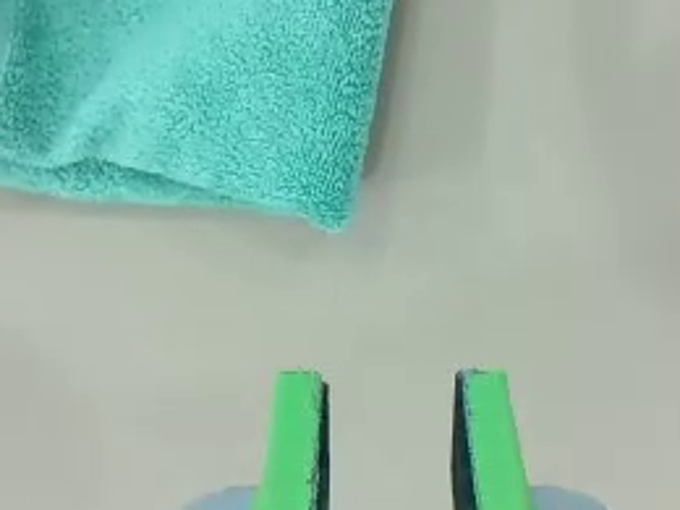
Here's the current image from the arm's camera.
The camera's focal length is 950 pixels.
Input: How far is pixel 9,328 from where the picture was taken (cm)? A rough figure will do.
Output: 39 centimeters
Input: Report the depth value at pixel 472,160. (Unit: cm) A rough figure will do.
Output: 33 centimeters
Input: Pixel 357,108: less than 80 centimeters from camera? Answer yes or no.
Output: yes
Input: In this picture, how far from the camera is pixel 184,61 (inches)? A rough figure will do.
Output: 13 inches
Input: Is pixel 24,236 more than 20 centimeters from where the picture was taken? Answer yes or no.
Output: yes
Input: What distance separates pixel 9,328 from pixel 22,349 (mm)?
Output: 10 millimeters
